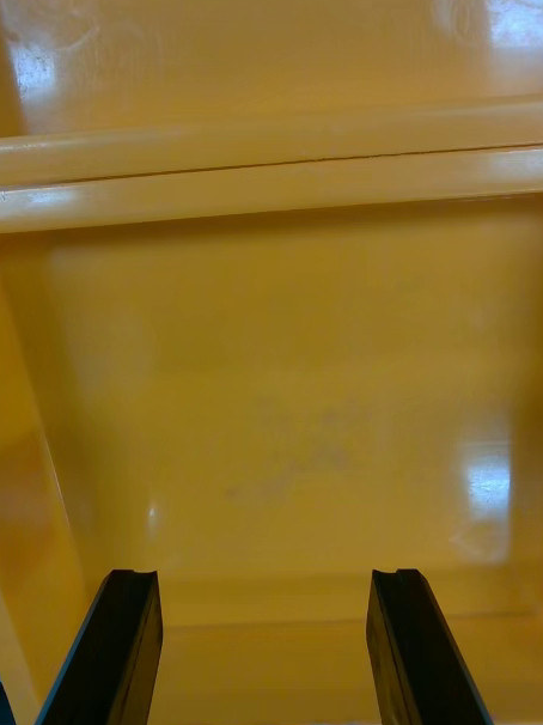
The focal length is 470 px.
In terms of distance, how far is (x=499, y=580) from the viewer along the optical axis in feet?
1.005

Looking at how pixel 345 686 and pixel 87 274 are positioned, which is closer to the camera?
pixel 87 274

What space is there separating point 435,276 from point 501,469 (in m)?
0.125

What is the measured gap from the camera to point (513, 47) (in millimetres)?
201

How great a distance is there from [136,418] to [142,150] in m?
0.152

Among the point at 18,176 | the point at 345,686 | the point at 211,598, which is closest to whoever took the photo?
the point at 18,176

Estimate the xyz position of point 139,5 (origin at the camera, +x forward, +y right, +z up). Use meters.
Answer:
(0.194, -0.056, 0.151)

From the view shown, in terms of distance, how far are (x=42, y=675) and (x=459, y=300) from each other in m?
0.302

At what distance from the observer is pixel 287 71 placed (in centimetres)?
20.3

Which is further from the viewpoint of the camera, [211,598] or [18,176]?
[211,598]

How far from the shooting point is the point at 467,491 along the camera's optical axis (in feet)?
0.926

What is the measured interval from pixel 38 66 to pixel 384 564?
32.7cm

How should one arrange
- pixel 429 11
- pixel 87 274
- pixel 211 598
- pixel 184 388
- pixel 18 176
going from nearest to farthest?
pixel 18 176
pixel 429 11
pixel 87 274
pixel 184 388
pixel 211 598

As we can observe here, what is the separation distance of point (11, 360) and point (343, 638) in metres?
0.266

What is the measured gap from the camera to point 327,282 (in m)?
0.237

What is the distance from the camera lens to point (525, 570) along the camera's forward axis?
304mm

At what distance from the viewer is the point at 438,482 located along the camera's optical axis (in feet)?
0.917

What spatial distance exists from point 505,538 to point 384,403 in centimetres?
12.5

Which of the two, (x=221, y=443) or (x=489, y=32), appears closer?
(x=489, y=32)

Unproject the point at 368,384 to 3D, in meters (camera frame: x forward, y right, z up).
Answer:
(0.257, 0.053, -0.012)

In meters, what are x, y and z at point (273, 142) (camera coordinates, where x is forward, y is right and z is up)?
(0.156, 0.001, 0.073)

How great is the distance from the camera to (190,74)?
0.668 feet

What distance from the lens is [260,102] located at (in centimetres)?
20.8
